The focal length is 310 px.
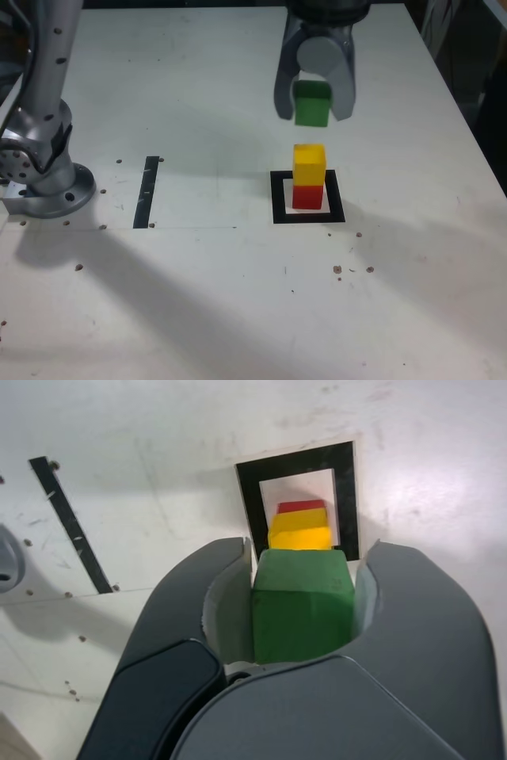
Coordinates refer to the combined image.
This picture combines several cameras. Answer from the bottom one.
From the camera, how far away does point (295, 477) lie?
26.3 cm

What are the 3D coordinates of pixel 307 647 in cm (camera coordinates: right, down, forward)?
(2.1, 2.9, 11.5)

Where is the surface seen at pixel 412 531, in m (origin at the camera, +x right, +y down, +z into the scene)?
(0.142, -0.034, 0.272)

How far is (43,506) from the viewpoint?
30.9 cm

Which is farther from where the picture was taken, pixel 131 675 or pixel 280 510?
pixel 280 510

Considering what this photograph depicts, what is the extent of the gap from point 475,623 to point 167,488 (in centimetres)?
26.4

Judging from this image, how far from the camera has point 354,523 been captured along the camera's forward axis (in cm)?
27.6

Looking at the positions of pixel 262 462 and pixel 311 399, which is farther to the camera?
pixel 262 462

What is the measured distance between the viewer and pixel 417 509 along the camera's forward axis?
262 mm

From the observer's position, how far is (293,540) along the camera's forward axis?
21.8 cm

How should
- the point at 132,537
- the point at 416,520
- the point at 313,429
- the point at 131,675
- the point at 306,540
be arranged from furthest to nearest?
the point at 132,537
the point at 416,520
the point at 313,429
the point at 306,540
the point at 131,675

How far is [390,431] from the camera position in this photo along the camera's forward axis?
0.236 meters

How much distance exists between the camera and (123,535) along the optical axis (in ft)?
1.025

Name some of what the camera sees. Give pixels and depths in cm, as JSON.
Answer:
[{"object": "yellow cube", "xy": [301, 531], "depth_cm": 21.5}, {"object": "green cube", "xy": [302, 603], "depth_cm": 11.0}]

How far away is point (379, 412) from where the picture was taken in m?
0.231

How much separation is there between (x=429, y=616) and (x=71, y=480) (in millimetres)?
320

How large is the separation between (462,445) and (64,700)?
1.914 feet

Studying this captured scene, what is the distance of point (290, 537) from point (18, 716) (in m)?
0.570
